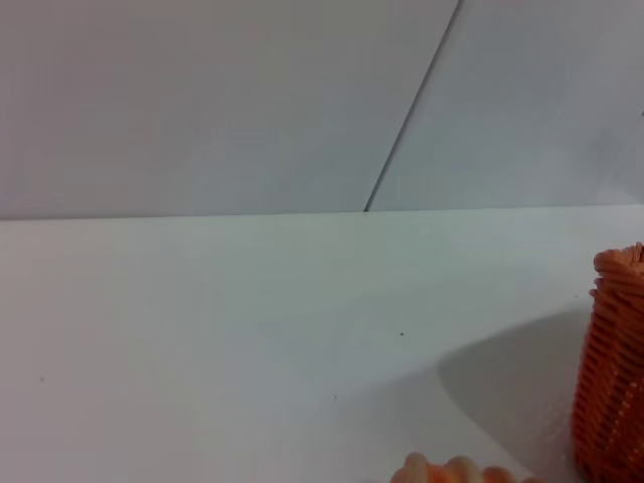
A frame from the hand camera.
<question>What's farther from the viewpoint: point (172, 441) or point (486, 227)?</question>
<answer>point (486, 227)</answer>
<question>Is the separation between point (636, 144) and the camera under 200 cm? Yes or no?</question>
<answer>Yes</answer>
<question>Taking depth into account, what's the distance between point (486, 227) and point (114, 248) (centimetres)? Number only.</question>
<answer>42.7</answer>
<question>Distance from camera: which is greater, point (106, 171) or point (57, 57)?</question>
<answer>point (106, 171)</answer>
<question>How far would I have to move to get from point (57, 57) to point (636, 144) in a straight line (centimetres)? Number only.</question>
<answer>74.2</answer>
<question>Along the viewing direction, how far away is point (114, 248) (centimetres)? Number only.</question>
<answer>42.4</answer>
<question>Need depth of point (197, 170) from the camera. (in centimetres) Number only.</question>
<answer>45.5</answer>
